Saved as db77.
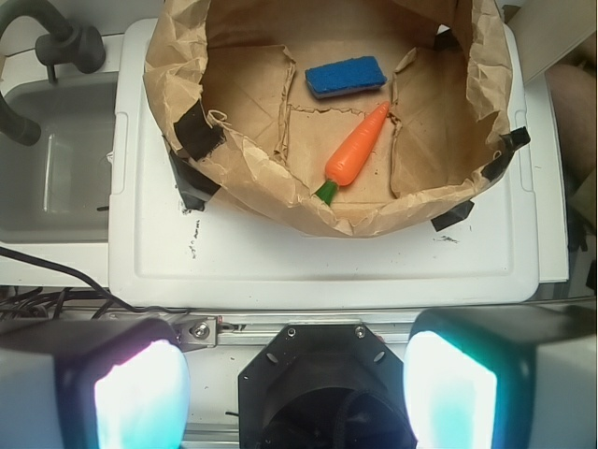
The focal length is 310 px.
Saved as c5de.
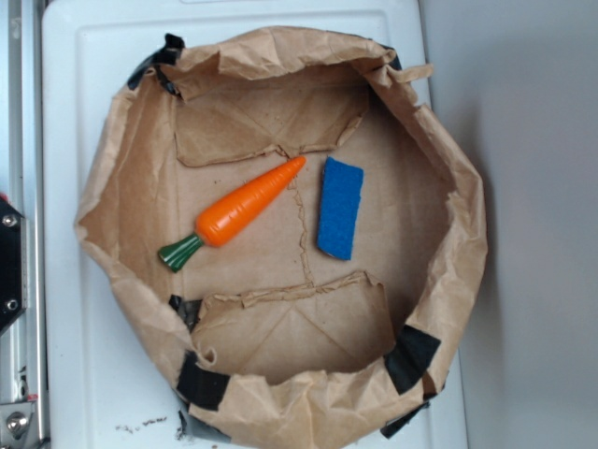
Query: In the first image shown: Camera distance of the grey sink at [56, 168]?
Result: about 365 millimeters
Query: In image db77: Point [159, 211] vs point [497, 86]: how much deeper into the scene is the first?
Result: about 101 millimeters
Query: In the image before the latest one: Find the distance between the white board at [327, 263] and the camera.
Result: about 288 millimeters
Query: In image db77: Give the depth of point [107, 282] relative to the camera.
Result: about 296 millimeters
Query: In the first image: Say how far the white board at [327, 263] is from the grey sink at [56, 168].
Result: about 349 millimeters
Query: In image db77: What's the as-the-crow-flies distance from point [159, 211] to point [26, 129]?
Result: about 132 millimeters
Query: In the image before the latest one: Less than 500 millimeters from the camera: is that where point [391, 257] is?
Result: yep
